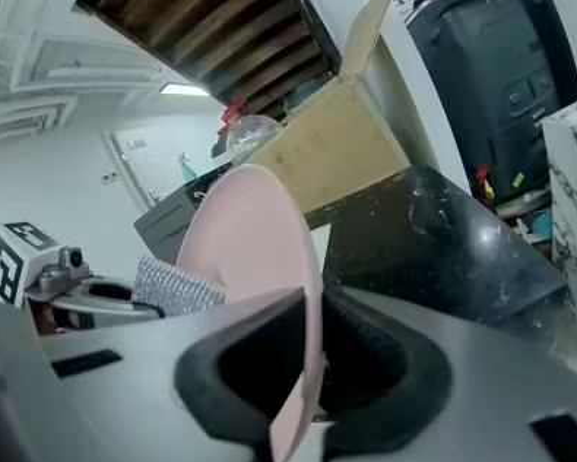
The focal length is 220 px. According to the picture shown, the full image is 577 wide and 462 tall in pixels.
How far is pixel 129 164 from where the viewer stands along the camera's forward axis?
2.412 m

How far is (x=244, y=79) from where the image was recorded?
2070 mm

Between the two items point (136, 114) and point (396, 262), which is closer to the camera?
point (396, 262)

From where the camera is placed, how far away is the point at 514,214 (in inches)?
26.15

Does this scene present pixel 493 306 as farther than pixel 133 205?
No

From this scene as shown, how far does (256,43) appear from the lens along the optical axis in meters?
1.665

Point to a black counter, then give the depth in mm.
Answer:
(438,237), 281 mm

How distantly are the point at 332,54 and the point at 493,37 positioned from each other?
1895mm

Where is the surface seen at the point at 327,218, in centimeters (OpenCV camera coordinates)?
(10.5, -3.2, 58.7)

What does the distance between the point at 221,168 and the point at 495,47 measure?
1442 mm

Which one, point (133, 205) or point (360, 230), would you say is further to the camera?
point (133, 205)

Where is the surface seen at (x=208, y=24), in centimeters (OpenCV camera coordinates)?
(-77.0, -167.6, 133.7)

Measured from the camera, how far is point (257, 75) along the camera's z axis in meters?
2.090

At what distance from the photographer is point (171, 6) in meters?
1.126

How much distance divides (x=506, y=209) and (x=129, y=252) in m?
3.111

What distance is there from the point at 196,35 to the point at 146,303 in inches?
86.98

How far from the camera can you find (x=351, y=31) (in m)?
0.653

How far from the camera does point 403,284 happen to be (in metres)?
0.262
